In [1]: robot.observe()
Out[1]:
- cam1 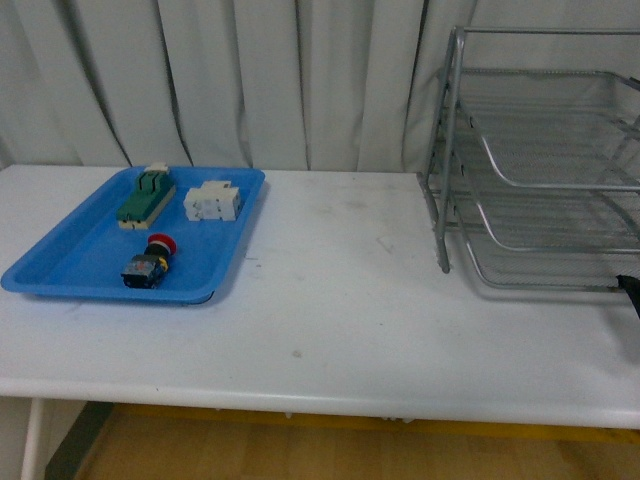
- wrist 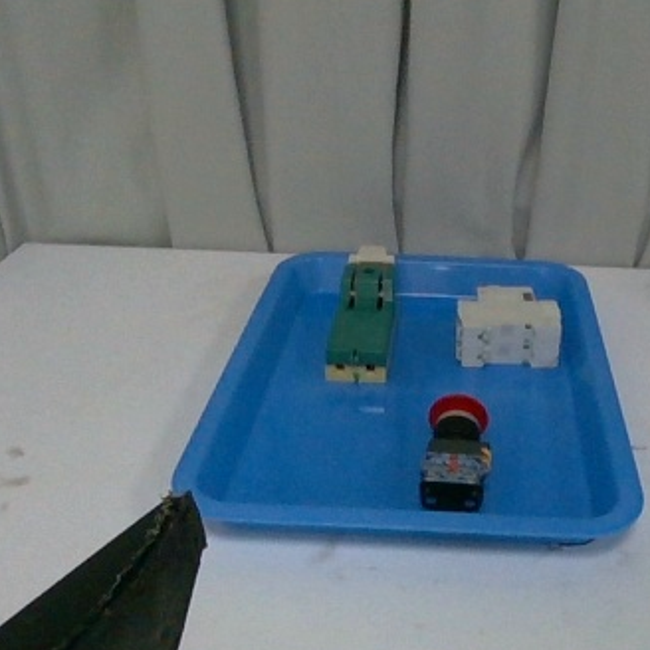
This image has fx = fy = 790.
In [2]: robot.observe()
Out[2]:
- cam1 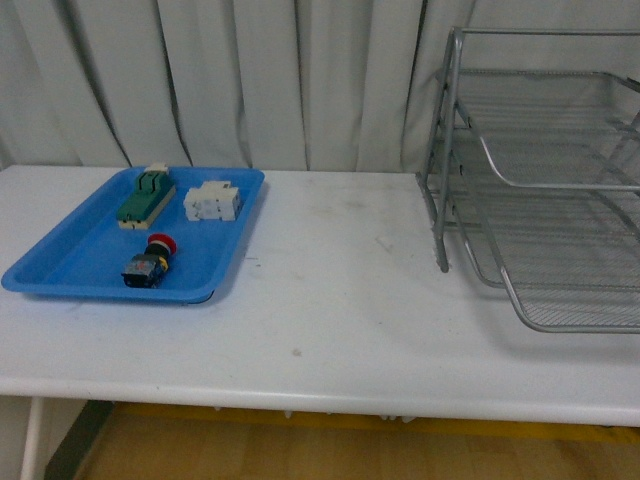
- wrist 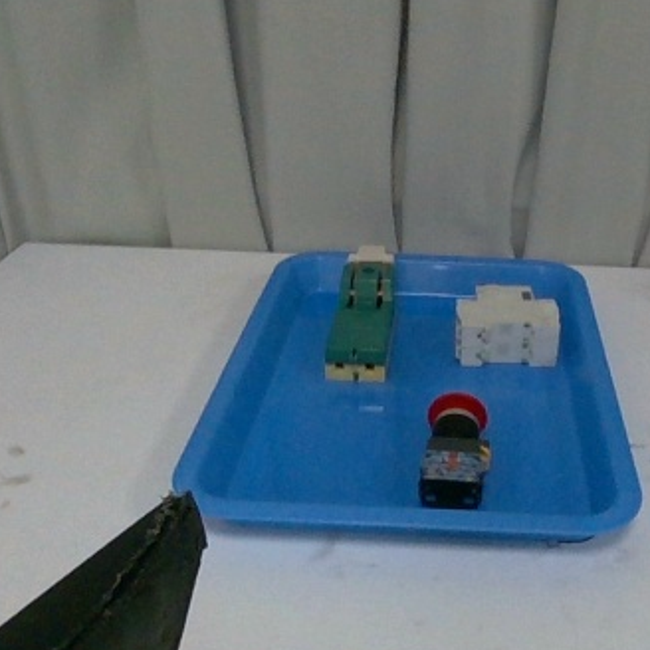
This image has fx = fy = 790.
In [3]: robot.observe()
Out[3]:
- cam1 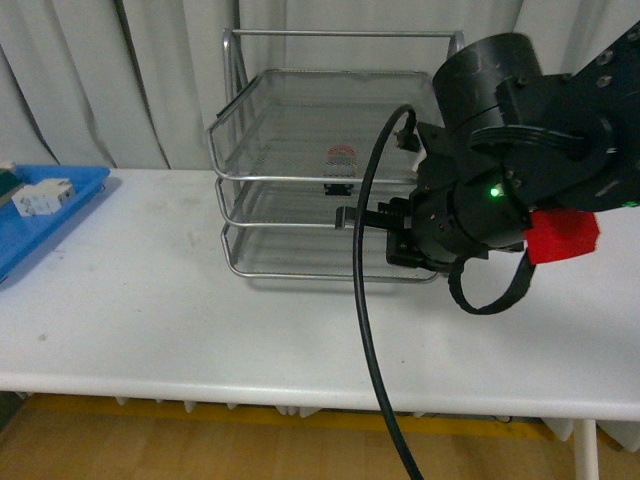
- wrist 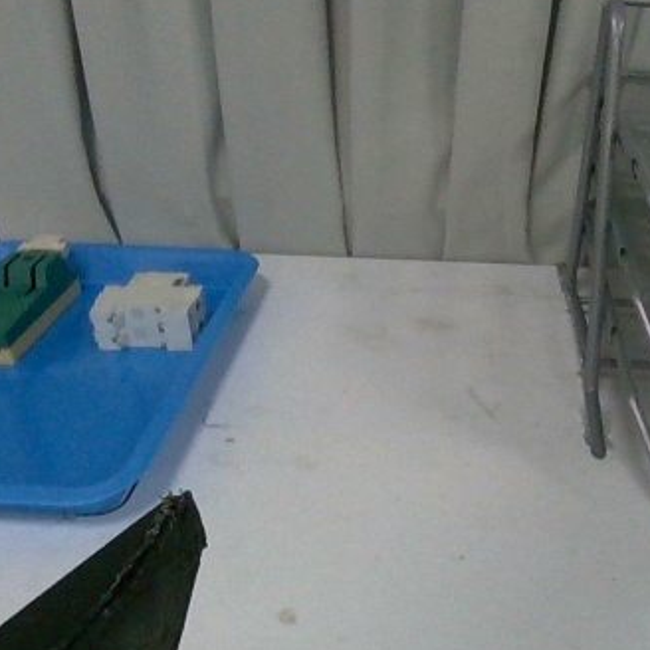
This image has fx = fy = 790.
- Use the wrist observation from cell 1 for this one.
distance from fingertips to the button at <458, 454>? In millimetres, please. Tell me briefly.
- Around 364 mm to the button at <458, 454>.
